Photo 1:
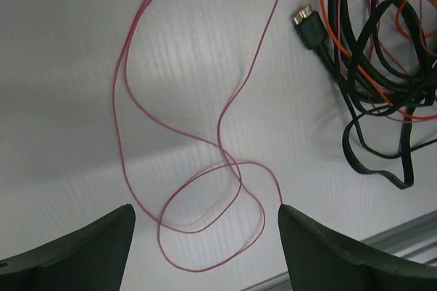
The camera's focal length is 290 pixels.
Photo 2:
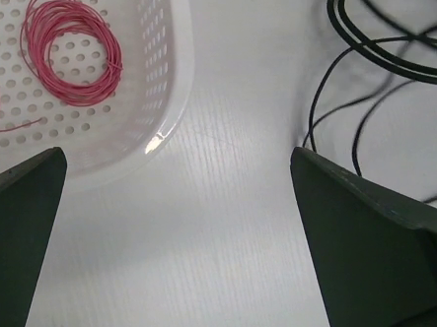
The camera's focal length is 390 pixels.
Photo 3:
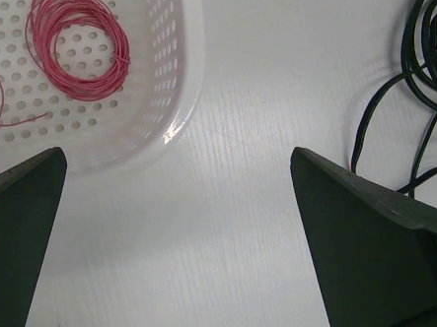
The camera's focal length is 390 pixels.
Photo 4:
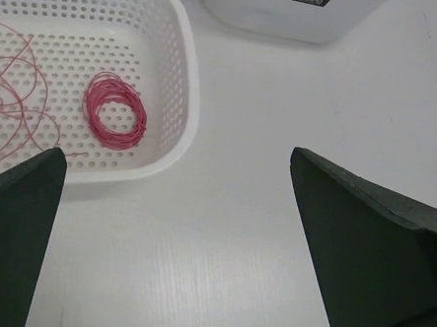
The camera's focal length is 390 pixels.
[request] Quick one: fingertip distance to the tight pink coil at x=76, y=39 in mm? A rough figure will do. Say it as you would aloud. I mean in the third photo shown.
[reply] One hundred seventy-three millimetres.
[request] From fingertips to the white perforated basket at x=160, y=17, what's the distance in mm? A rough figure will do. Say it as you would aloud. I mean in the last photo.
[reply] Three hundred twenty millimetres.
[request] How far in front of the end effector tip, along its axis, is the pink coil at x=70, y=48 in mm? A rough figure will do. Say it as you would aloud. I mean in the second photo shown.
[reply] One hundred forty-six millimetres.
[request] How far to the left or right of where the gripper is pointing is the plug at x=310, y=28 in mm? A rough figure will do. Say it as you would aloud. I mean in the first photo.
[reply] Sixty-seven millimetres to the right.
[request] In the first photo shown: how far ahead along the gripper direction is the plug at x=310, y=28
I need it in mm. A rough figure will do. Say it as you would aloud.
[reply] One hundred nine millimetres.
